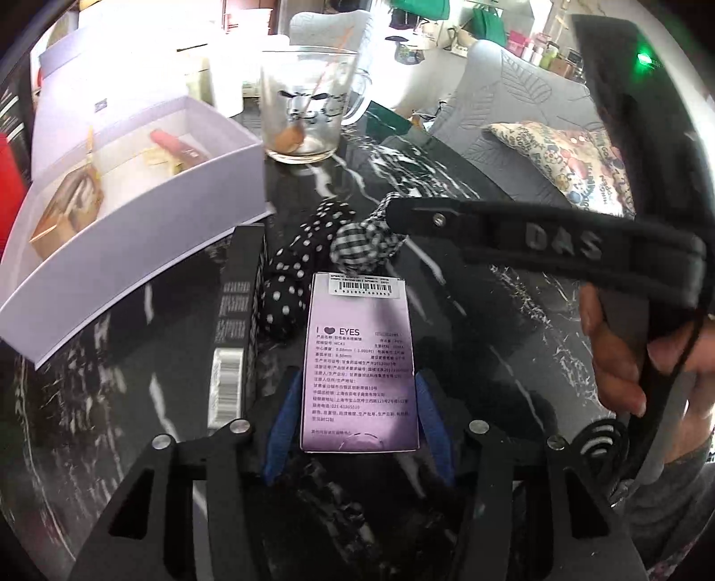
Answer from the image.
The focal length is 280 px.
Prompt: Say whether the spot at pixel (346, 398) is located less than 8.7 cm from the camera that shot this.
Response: nope

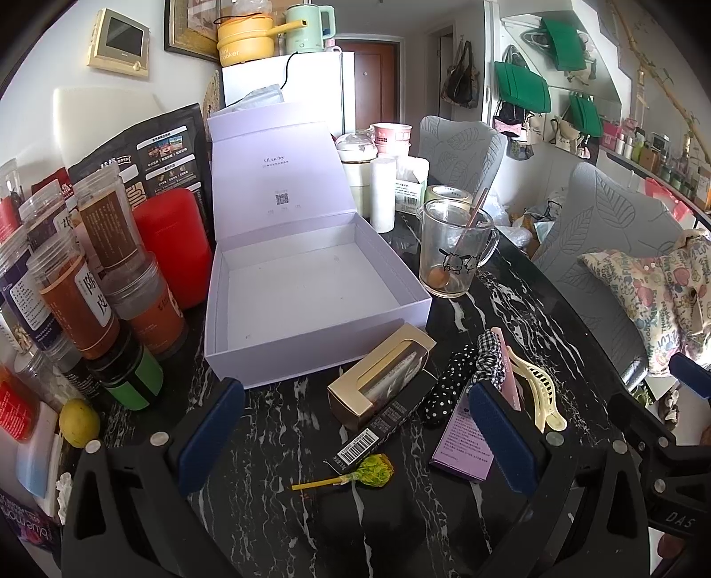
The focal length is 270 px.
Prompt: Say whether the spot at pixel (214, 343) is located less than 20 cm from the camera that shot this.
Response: nope

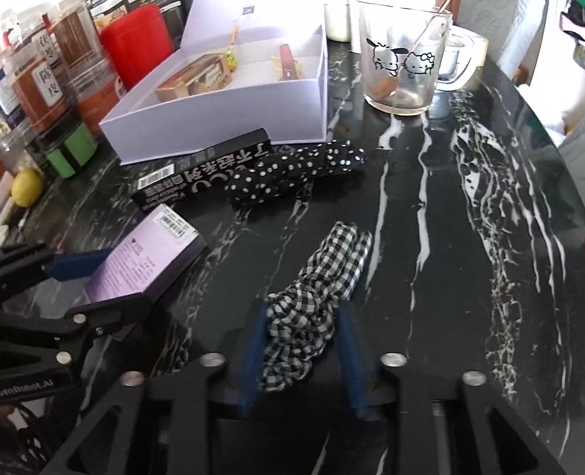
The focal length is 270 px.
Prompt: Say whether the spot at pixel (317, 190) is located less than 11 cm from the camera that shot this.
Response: nope

